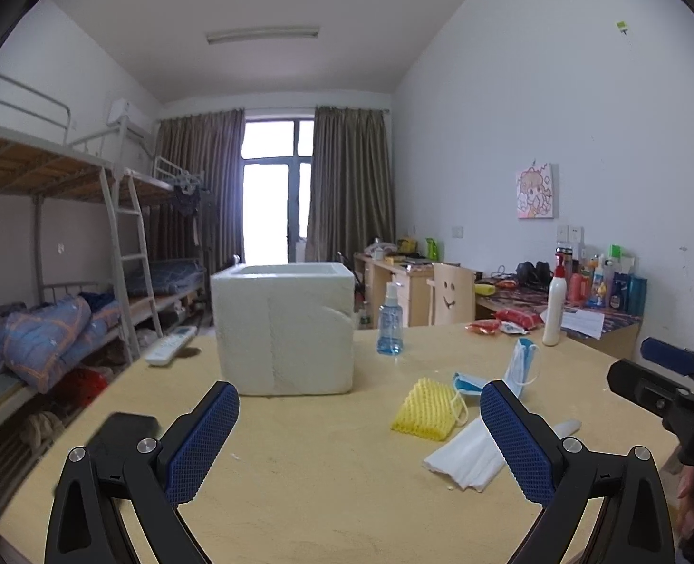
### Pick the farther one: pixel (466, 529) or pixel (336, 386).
Pixel (336, 386).

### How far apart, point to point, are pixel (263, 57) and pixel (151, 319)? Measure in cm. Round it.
303 cm.

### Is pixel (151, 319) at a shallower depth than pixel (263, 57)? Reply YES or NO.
YES.

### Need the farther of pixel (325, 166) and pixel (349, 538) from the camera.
Pixel (325, 166).

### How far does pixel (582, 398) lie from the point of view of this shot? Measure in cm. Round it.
29 cm.

